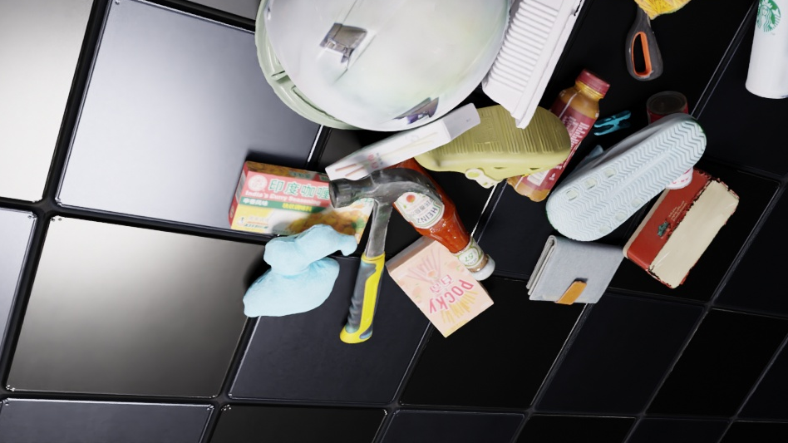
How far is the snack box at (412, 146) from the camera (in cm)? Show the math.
Edge pixels: (328, 177), (479, 114)
True size ≈ 17.7 cm
Size in the image = √((479 − 328)² + (177 − 114)²) = 164 px
Focal length ≈ 760 px
Distance = focal length × true size ÷ size in the image = 760 × 17.7 ÷ 164 = 82.0 cm
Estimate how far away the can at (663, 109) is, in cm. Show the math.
Edge pixels: (664, 91), (681, 188)
True size ≈ 13.6 cm
Size in the image = √((681 − 664)² + (188 − 91)²) = 98 px
Distance = focal length × true size ÷ size in the image = 760 × 13.6 ÷ 98 = 105.5 cm
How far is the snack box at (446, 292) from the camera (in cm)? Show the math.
Edge pixels: (406, 247), (471, 320)
True size ≈ 13.1 cm
Size in the image = √((471 − 406)² + (320 − 247)²) = 98 px
Distance = focal length × true size ÷ size in the image = 760 × 13.1 ÷ 98 = 101.6 cm
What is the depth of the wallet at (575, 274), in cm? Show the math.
Edge pixels: (532, 271), (616, 271)
True size ≈ 12.2 cm
Size in the image = 616 − 532 = 84 px
Distance = focal length × true size ÷ size in the image = 760 × 12.2 ÷ 84 = 110.4 cm
